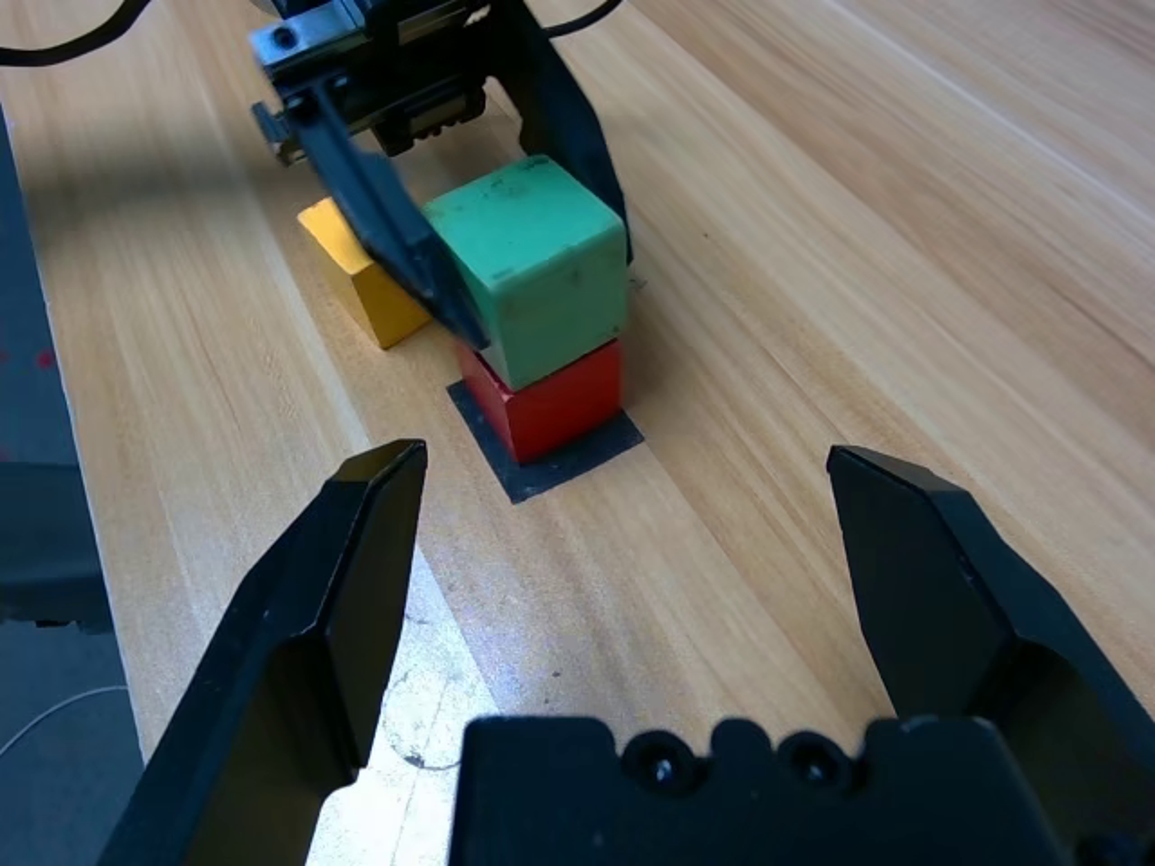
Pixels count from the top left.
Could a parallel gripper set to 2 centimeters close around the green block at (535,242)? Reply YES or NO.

NO.

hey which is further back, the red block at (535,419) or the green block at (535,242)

The red block.

